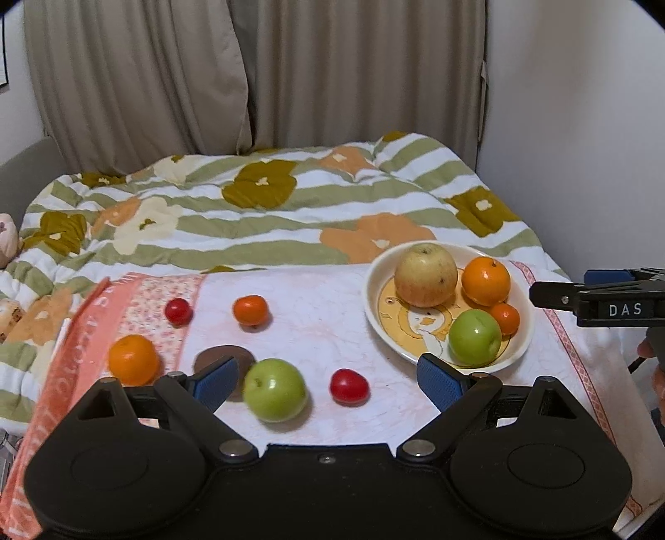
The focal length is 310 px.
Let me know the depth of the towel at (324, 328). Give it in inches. 13.0 inches
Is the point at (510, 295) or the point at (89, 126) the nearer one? the point at (510, 295)
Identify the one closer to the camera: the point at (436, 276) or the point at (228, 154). the point at (436, 276)
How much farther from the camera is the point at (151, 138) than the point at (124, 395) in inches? 41.0 inches
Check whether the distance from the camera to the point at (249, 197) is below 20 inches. no
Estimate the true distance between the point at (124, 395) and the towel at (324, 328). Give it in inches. 10.3 inches
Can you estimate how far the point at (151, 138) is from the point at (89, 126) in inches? 15.6 inches
